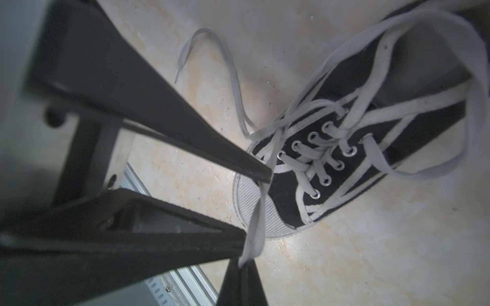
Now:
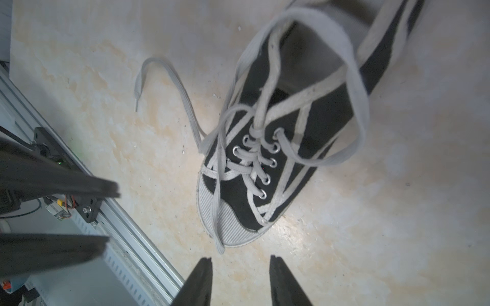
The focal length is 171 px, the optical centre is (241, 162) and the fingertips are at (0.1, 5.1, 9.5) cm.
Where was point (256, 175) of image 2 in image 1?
[313, 173]
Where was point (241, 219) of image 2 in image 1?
[281, 214]
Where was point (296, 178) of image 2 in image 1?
[362, 185]
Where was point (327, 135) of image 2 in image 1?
[413, 149]
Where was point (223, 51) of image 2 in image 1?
[288, 38]
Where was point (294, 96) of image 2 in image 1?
[401, 104]
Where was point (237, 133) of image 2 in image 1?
[302, 128]
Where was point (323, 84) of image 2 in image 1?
[436, 98]
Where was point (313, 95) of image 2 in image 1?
[422, 107]
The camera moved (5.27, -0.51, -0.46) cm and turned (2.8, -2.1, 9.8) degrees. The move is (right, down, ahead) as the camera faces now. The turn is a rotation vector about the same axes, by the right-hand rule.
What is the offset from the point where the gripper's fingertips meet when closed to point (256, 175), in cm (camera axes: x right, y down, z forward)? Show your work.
In image 1: (313, 173)
Lens distortion: small
With the camera's turn undone = (313, 173) rotated by (-2.8, 2.1, -9.8) degrees = (322, 168)
Shift in x = 322 - 256 = 66 px
Pixels from centre = 322 - 241 = 81 px
Depth = (focal length × move right - pixels from centre × move ahead) / shift = (171 × 5.27 - 81 × (-0.46)) / 66 = (901.17 - (-37.26)) / 66 = 938.43 / 66 = 14.2 cm
Right of the camera = (x - centre x) × depth / focal length = (256 - 241) × 14.2 / 171 = 1.2 cm
Down from the camera = (y - centre y) × depth / focal length = (175 - 162) × 14.2 / 171 = 1.1 cm
Offset = (right, down, depth) - fingertips = (1.2, 1.1, 14.2) - (0.1, 5.1, 9.5) = (1.1, -4.0, 4.7) cm
Between the fingers? no
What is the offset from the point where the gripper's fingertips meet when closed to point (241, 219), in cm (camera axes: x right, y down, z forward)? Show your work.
In image 1: (281, 214)
Lens distortion: small
With the camera's turn undone = (281, 214) rotated by (-2.8, 2.1, -9.8) degrees = (298, 215)
Shift in x = 298 - 241 = 57 px
Pixels from centre = 298 - 241 = 57 px
Depth = (focal length × move right - pixels from centre × move ahead) / shift = (171 × 5.27 - 57 × (-0.46)) / 57 = (901.17 - (-26.22)) / 57 = 927.39 / 57 = 16.3 cm
Right of the camera ≈ 0.0 cm
Down from the camera ≈ 5.1 cm
Offset = (right, down, depth) - fingertips = (0.0, 5.1, 16.3) - (0.1, 5.1, 9.5) = (-0.1, 0.0, 6.8) cm
Between the fingers? no
